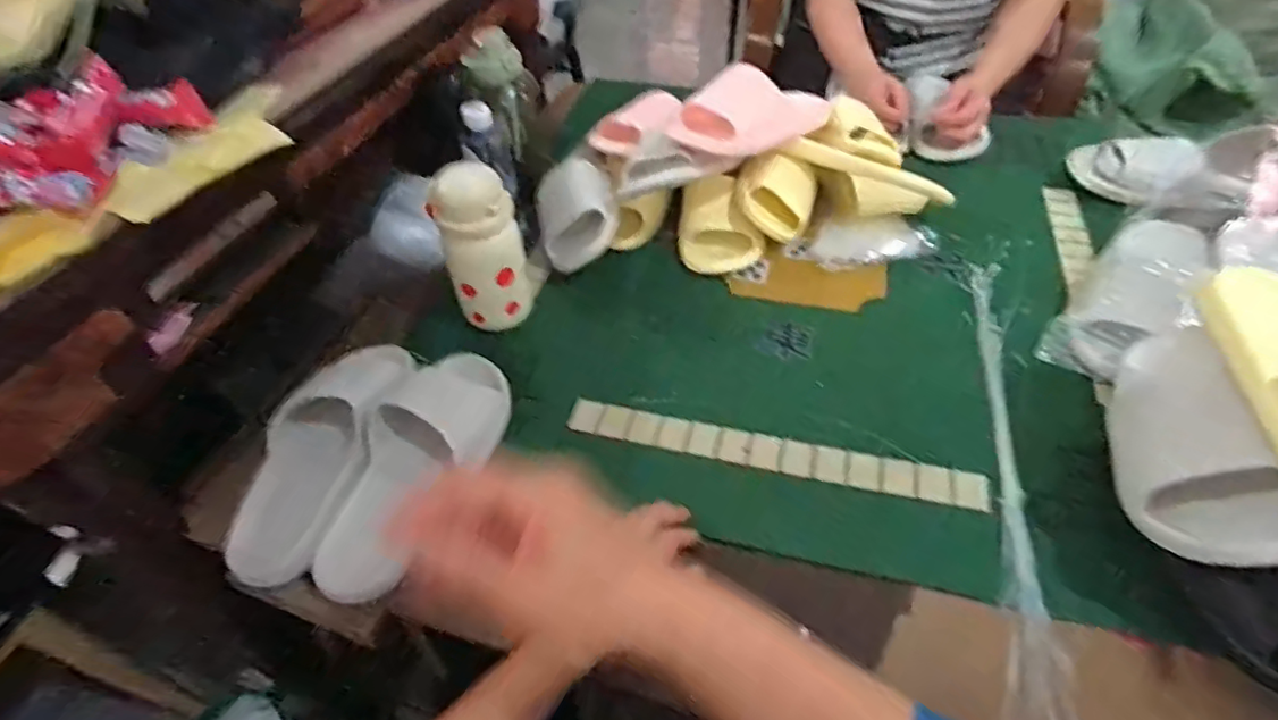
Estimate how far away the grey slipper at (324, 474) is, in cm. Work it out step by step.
Edges: (376, 346), (246, 586)
True size across the view ≈ 26.1 cm
Size in pixels = √((376 − 246)² + (586 − 346)²) = 273 px
Focal length ≈ 630 px
Depth = focal length × true size / size in pixels = 630 × 26.1 / 273 = 60.2 cm
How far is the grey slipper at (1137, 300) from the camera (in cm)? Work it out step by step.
Edges: (1181, 223), (1085, 372)
True size across the view ≈ 19.0 cm
Size in pixels = √((1181 − 1085)² + (372 − 223)²) = 177 px
Depth = focal length × true size / size in pixels = 630 × 19.0 / 177 = 67.6 cm
